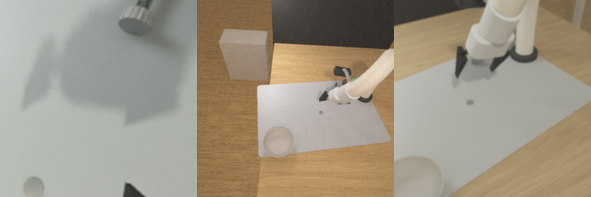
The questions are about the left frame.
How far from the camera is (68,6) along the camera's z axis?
258mm

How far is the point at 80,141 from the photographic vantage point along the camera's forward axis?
23.2 centimetres

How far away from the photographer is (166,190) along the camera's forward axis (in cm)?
22.9

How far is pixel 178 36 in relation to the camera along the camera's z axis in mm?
258

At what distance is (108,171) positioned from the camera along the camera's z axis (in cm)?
22.8

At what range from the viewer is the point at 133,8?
0.231m
